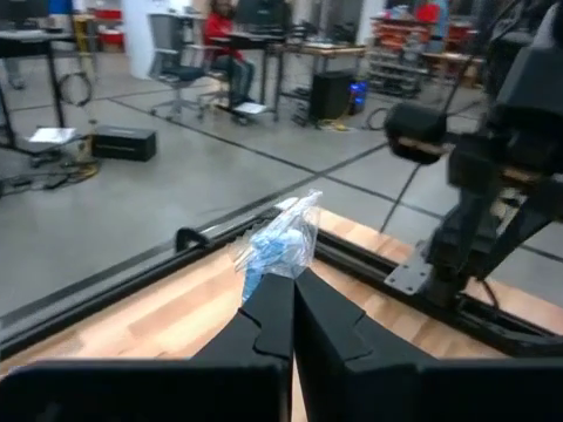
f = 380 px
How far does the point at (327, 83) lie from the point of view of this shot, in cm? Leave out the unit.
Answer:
440.6
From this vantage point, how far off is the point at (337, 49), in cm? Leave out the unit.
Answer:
452.8
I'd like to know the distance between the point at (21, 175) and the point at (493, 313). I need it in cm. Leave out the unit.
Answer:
317.5
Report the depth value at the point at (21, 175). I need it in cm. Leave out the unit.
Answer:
274.0
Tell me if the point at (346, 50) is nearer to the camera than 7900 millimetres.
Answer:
yes
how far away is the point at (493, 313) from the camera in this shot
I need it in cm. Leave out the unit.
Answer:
58.7
